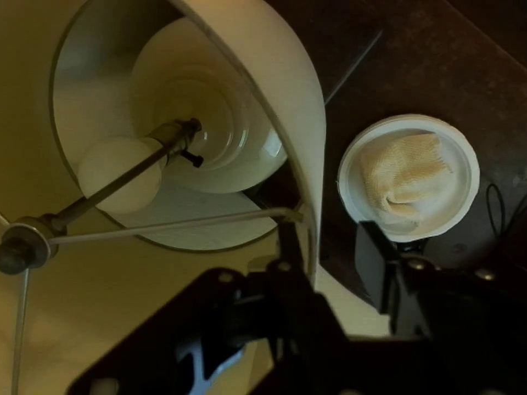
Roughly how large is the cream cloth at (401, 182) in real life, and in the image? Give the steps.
True span ≈ 15.8 cm
Edges: (366, 194), (448, 167)
Span in the image = √((448 - 366)² + (194 - 167)²) = 86 px
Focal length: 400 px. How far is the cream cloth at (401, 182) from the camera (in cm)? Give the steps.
Depth = focal length · true span / span in the image = 400 · 15.8 / 86 = 73.5 cm
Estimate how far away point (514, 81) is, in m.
0.699
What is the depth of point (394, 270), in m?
0.128
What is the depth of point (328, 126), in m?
0.795
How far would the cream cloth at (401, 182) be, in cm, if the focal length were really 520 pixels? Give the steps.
Depth = focal length · true span / span in the image = 520 · 15.8 / 86 = 95.5 cm
